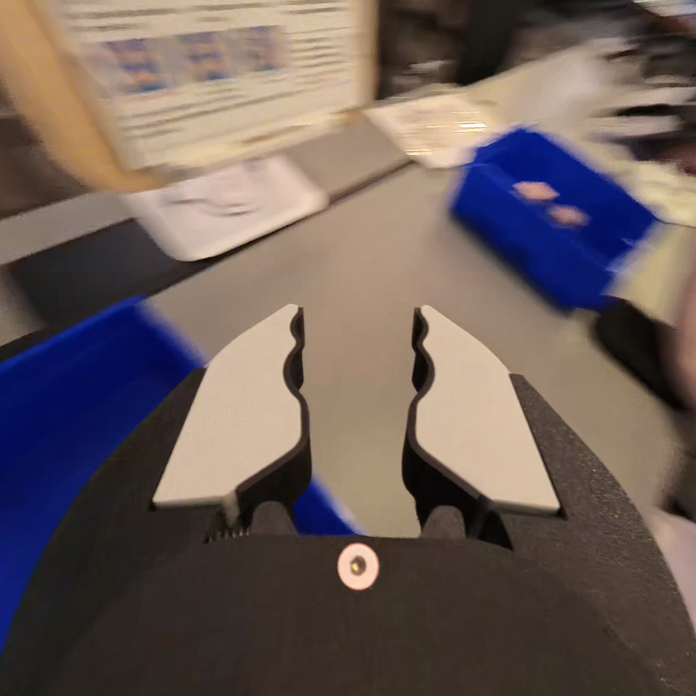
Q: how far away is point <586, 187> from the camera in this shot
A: 55.7 centimetres
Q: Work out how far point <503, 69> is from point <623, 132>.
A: 112.4 centimetres
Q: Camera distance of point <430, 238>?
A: 52.7 centimetres
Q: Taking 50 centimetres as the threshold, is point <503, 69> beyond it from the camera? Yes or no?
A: Yes
